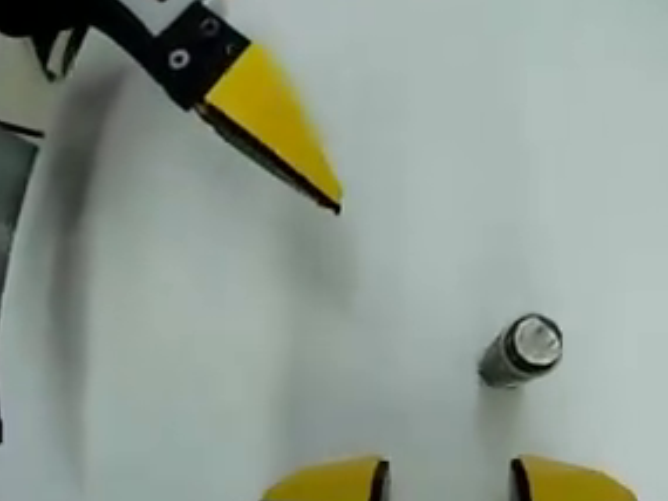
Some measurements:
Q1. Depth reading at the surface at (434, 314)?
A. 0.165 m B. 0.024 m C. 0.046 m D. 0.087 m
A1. A.

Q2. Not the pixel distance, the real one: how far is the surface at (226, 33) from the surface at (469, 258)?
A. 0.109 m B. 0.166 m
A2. A.

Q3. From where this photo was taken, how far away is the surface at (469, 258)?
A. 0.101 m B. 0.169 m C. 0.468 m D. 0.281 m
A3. B.

